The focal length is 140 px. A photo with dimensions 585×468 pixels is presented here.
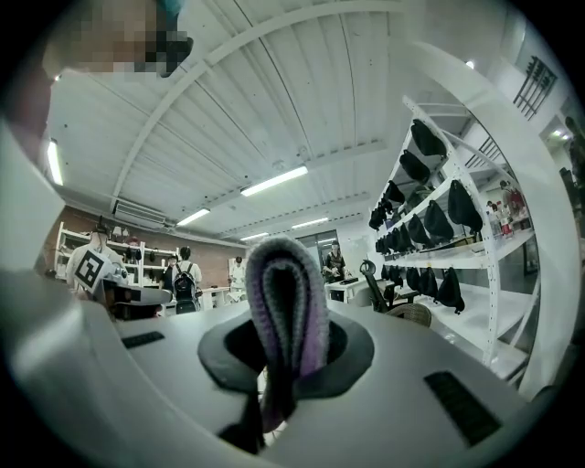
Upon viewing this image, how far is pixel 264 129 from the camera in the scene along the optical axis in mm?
1576

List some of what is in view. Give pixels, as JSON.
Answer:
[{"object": "folded cloth", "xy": [283, 274]}]

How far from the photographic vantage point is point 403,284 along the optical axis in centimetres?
136.0

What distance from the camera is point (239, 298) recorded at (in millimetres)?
2952

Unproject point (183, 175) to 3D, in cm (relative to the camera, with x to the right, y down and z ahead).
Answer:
(-195.6, -97.8, 202.3)

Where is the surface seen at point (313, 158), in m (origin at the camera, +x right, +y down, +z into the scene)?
(0.381, -1.232, 2.237)

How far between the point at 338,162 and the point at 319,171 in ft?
1.804

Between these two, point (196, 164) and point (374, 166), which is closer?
point (196, 164)

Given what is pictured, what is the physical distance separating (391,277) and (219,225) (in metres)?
4.905

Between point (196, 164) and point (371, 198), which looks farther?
point (371, 198)

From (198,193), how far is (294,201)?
237.4 centimetres

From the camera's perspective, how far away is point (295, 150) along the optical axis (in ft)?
6.648

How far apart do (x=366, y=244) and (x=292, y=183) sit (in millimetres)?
3684

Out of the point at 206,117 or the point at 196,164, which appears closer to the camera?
the point at 206,117

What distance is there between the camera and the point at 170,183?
2107 mm

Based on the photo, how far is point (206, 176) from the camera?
88.00 inches

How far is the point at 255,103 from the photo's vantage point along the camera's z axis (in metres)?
1.226

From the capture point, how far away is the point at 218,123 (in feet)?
4.479
